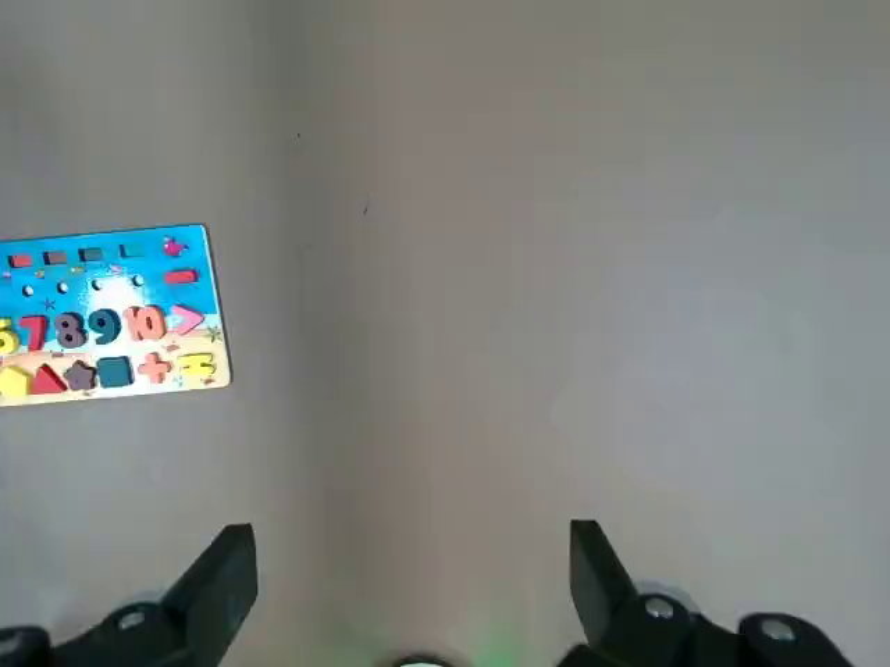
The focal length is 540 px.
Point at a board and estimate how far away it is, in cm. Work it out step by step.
Location: (109, 313)
Edges: (101, 232), (116, 397)
Size in the image = sqrt((116 - 101)^2 + (397 - 232)^2) = 166 px
True size: about 18.2 cm
Distance from the camera = focal length * true size / size in the image = 540 * 18.2 / 166 = 59.2 cm
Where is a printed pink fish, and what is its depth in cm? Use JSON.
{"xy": [174, 249], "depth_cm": 57.1}
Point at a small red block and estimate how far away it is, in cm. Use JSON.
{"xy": [47, 382], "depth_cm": 60.0}
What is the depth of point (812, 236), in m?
0.563
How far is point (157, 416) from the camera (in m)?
0.611
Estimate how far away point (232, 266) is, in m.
0.578
